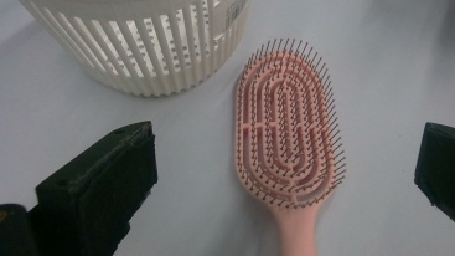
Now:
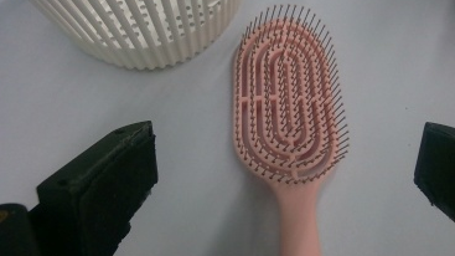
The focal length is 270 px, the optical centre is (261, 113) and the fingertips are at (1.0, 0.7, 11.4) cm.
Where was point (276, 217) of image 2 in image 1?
[276, 241]
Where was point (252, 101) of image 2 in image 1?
[253, 127]
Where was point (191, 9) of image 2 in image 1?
[198, 42]
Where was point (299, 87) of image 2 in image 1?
[298, 115]
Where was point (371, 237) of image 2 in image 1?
out of view
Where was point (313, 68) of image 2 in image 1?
[310, 97]
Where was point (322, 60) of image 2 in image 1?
[320, 89]
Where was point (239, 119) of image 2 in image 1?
[241, 145]
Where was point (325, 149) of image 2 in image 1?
[323, 174]
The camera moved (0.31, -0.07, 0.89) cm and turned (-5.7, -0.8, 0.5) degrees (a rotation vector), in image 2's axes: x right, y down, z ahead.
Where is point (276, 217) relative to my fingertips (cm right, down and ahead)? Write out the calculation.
In image 1: (276, 241)
Lens distortion: small
With the camera's turn undone = (276, 241) rotated by (5.7, 0.8, -0.5) degrees = (280, 209)
Disparity in y = 209 - 217 = -8 px, too small to triangulate
Depth ≈ 17.0 cm
Right of the camera = (x - centre x) × depth / focal length = (276 - 261) × 17.0 / 270 = 0.9 cm
Down from the camera = (y - centre y) × depth / focal length = (217 - 113) × 17.0 / 270 = 6.5 cm
Offset = (right, down, depth) - fingertips = (0.9, 6.5, 17.0) - (1.0, 0.7, 11.4) = (-0.1, 5.8, 5.6) cm
Between the fingers? no
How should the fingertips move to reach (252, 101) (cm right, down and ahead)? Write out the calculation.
In image 1: (253, 127)
Lens distortion: small
With the camera's turn undone = (253, 127) rotated by (5.7, 0.8, -0.5) degrees = (257, 100)
Disparity in x = 257 - 252 = 5 px, too small to triangulate
Depth ≈ 18.7 cm
Right of the camera = (x - centre x) × depth / focal length = (252 - 261) × 18.7 / 270 = -0.6 cm
Down from the camera = (y - centre y) × depth / focal length = (101 - 113) × 18.7 / 270 = -0.8 cm
Offset = (right, down, depth) - fingertips = (-0.6, -0.8, 18.7) - (1.0, 0.7, 11.4) = (-1.6, -1.5, 7.3) cm
Between the fingers? no
